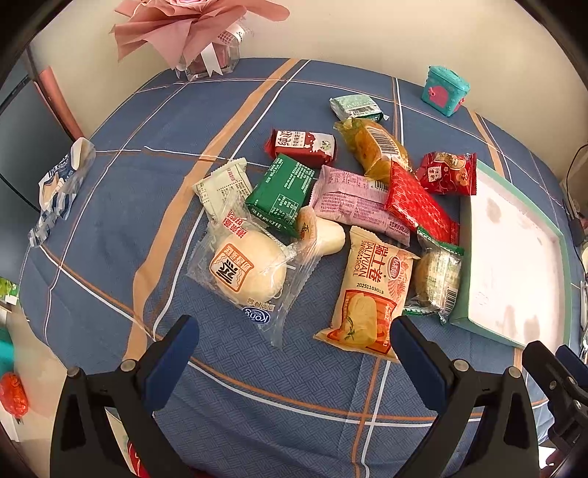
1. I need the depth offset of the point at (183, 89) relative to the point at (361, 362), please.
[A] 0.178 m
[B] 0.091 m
[A] 0.178 m
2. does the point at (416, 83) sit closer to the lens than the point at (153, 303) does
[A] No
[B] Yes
[A] No
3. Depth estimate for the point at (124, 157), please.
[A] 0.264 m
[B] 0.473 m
[A] 0.264 m
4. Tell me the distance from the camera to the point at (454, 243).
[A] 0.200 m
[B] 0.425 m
[A] 0.200 m
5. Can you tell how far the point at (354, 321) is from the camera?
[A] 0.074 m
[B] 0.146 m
[B] 0.146 m
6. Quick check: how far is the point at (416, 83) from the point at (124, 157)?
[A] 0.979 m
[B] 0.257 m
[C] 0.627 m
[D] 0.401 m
[C] 0.627 m
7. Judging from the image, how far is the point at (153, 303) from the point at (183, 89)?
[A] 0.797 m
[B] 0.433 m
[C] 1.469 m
[B] 0.433 m
